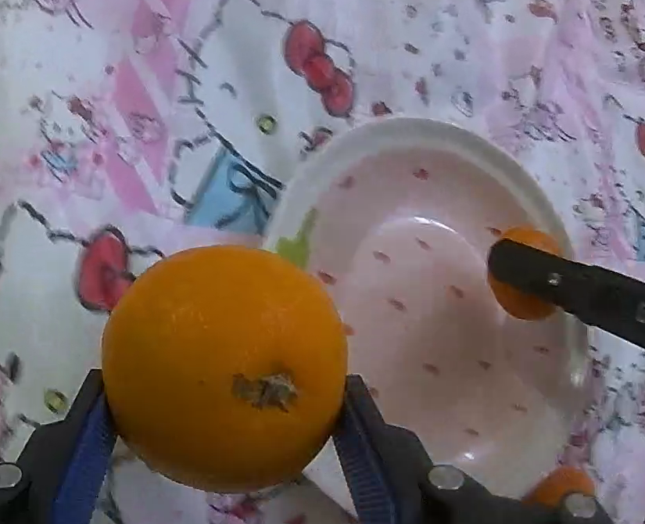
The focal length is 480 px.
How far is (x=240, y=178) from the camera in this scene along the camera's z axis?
20.9 centimetres

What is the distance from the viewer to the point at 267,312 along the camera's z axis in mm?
93

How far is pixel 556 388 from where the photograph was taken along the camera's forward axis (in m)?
0.243

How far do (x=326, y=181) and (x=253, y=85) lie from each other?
0.062 meters

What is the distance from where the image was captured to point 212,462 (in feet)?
0.291

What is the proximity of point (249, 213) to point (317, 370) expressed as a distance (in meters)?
0.124

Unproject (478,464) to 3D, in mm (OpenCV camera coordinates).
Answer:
(84, 101, 224)

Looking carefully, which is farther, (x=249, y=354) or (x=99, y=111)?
(x=99, y=111)

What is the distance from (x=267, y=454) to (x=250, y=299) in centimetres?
3.1

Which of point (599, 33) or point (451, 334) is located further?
point (599, 33)

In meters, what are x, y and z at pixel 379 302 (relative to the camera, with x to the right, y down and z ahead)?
(0.028, 0.019, 0.231)

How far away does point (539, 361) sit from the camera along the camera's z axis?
0.254 meters

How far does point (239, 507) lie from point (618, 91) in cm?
42.8

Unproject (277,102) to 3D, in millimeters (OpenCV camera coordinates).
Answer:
(-20, -78, 227)

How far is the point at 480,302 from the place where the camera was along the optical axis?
0.256m

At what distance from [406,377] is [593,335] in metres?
0.143

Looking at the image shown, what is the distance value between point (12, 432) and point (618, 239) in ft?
1.226

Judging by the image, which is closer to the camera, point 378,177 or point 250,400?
point 250,400

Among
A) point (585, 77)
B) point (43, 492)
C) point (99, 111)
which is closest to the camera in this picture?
point (43, 492)

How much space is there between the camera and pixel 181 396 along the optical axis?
86 mm

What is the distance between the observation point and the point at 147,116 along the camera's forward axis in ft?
0.624

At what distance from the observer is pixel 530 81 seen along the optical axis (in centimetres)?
29.8

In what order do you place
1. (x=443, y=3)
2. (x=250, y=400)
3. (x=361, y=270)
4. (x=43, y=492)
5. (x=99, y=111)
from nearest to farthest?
(x=43, y=492) < (x=250, y=400) < (x=99, y=111) < (x=361, y=270) < (x=443, y=3)
